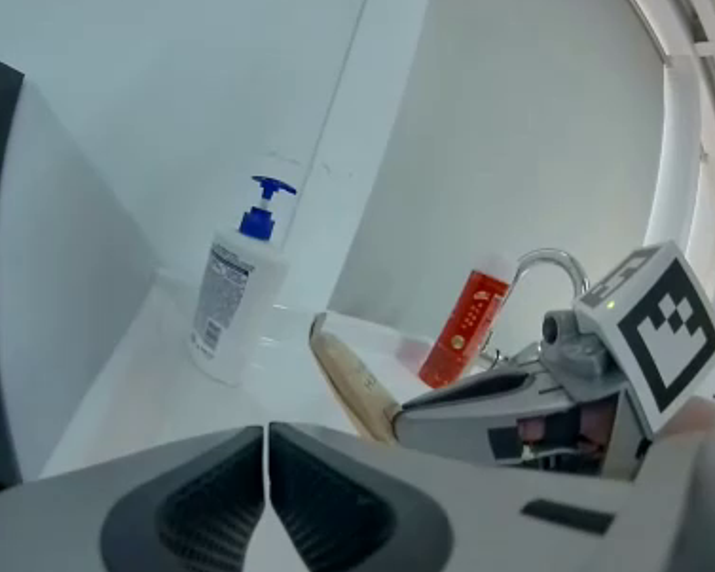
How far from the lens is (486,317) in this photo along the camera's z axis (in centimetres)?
41.5

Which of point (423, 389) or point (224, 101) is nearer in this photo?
point (224, 101)

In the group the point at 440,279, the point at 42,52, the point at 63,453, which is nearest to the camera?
the point at 63,453

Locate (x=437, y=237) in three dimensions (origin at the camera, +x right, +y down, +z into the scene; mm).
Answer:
(186, -110, 682)

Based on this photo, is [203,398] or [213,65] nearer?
[203,398]

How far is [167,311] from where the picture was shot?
28.9cm

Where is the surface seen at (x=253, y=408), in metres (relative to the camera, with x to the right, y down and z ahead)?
(-0.092, 0.116, 0.243)

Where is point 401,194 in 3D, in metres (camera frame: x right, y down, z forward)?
(0.098, -0.195, 0.617)

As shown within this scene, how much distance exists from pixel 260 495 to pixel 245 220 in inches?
8.47

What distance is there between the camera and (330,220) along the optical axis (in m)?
0.400

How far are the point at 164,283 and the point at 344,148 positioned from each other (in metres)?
0.306

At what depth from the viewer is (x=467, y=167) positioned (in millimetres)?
667

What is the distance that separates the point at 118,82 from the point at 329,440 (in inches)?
17.49

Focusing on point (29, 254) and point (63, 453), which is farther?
point (29, 254)

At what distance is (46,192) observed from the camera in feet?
0.733

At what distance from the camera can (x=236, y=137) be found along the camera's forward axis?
12.46 inches

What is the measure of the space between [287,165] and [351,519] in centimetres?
37.5

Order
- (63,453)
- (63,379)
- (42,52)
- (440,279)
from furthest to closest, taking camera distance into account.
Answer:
(440,279)
(63,379)
(42,52)
(63,453)

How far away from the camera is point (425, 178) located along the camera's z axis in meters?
0.631

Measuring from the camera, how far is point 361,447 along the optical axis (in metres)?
0.086

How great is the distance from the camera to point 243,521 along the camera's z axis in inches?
3.05

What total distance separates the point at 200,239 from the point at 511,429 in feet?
1.219

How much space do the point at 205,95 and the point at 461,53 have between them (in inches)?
24.43
